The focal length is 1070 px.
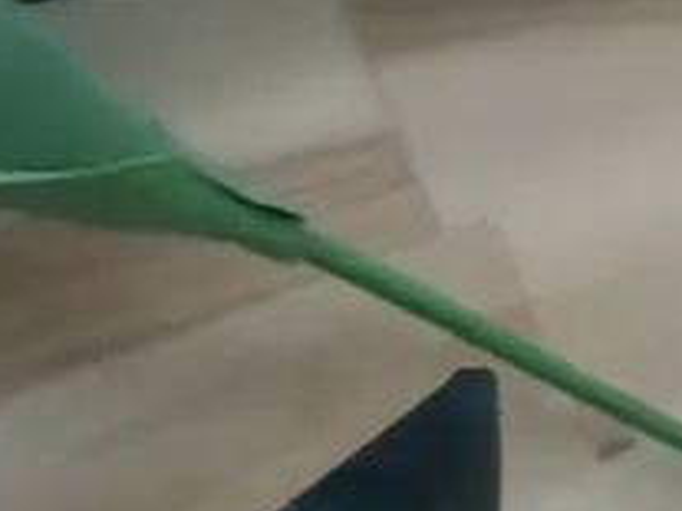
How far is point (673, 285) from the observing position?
0.179 m

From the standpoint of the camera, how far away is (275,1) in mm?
173

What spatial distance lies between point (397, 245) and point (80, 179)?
0.049 metres

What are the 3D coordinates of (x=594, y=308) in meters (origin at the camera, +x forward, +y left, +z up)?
(0.173, -0.042, -0.009)

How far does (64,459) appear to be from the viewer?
0.148 m

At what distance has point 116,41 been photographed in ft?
0.540

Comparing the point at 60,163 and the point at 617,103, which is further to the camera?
the point at 617,103

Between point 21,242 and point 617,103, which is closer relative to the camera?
point 21,242

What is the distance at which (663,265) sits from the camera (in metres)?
0.179

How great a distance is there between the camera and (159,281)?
0.157 m

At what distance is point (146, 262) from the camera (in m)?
0.157

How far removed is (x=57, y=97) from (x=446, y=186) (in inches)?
2.46

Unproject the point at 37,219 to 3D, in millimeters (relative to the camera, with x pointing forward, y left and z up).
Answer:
(155, 40, 5)

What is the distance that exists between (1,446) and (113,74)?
5.4cm

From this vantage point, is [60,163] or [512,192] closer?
[60,163]

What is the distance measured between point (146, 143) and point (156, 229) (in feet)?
0.047

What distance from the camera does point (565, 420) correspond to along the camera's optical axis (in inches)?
6.57

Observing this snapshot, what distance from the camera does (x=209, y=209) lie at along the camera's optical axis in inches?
6.06

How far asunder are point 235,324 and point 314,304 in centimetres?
1.2

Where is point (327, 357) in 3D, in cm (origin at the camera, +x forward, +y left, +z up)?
(16.0, 0.1, -1.5)

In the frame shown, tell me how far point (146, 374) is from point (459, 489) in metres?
0.081
